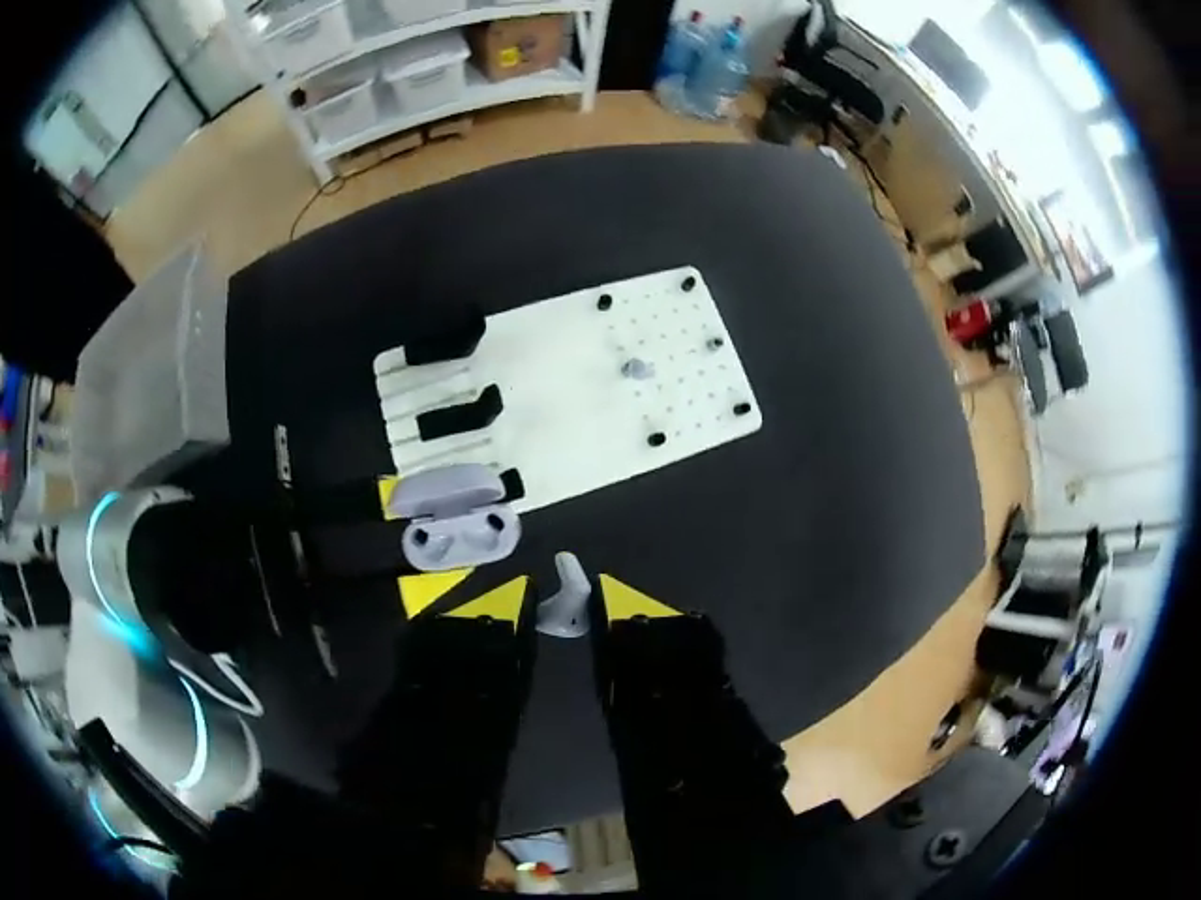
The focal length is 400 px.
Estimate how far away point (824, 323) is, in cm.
34.2
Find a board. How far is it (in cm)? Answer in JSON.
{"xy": [620, 424], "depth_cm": 30.5}
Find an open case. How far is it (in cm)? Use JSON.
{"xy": [455, 527], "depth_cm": 15.5}
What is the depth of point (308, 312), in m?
0.308
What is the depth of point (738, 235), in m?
0.350
